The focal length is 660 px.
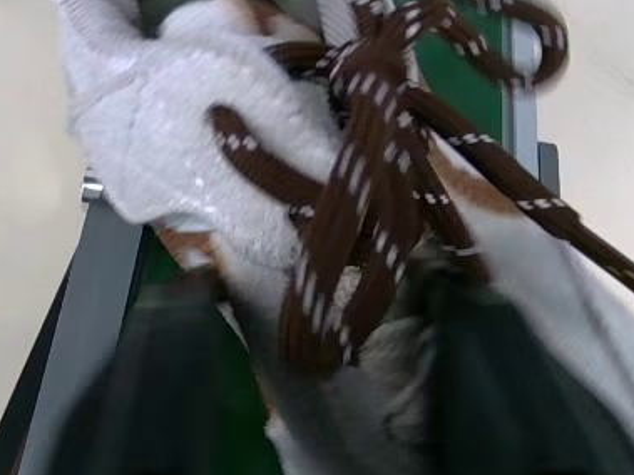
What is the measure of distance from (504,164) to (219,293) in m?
0.045

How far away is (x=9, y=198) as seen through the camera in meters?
0.204

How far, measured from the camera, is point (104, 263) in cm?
11.3

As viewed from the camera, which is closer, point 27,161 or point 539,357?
point 539,357

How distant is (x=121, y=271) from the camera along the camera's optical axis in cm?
11.2

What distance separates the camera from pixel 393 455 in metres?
0.089

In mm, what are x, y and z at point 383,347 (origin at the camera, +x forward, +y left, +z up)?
(90, -9, -15)

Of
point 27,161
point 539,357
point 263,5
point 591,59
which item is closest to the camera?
point 539,357

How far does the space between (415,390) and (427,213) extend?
0.024 meters

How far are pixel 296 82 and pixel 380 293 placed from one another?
34 millimetres

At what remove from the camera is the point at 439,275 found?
9.4cm

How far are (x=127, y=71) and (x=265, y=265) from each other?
0.037 m

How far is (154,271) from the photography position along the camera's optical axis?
11.4 cm

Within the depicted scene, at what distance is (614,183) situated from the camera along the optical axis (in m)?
0.251

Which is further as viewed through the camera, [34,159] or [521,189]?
[34,159]

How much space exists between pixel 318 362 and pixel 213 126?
36 millimetres

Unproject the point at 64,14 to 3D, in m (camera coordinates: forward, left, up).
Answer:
(0.103, 0.040, 0.036)

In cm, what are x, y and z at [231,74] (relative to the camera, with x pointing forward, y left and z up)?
(9.6, 1.2, 2.4)

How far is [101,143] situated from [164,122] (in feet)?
0.041

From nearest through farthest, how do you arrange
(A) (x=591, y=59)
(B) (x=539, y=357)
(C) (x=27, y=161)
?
1. (B) (x=539, y=357)
2. (C) (x=27, y=161)
3. (A) (x=591, y=59)

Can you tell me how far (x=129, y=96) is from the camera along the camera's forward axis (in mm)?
100

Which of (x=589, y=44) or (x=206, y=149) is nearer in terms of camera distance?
(x=206, y=149)

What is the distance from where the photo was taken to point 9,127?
21.5 cm
